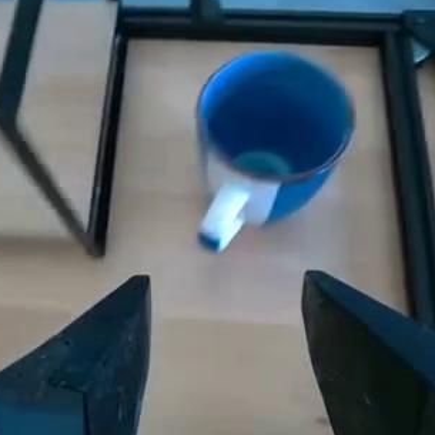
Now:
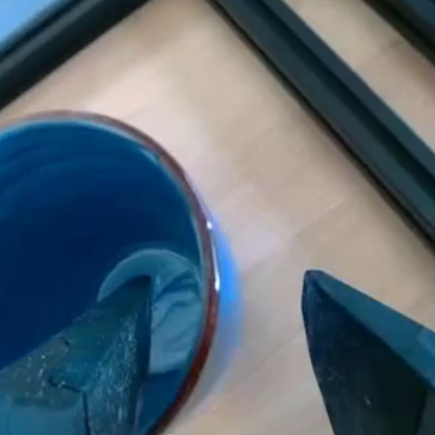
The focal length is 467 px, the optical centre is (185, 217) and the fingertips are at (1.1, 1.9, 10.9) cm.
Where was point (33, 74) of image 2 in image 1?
[269, 37]
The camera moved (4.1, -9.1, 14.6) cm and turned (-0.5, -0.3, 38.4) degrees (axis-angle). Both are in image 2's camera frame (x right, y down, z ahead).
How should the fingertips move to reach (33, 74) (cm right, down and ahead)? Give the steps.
Same point in image 1: (269, 37)
Lens distortion: small
Without the rotation = (269, 37) rotated by (0.5, 0.3, -38.4) degrees = (140, 18)
Parallax in x = 140 - 33 = 107 px
Pixels from centre = 140 - 185 = -45 px
Depth = (focal length * move right - pixels from centre * move ahead) / parallax = (467 * 4.1 - (-45) * 14.6) / 107 = (1914.7 - (-657)) / 107 = 2571.7 / 107 = 24.0 cm
Right of the camera = (x - centre x) * depth / focal length = (33 - 185) * 24.0 / 467 = -7.8 cm
Down from the camera = (y - centre y) * depth / focal length = (74 - 217) * 24.0 / 467 = -7.3 cm
From the fingertips = (right, down, depth) - fingertips = (-7.8, -7.3, 24.0) - (1.1, 1.9, 10.9) = (-8.9, -9.2, 13.1) cm
Would closing now pinch that exact spot? no
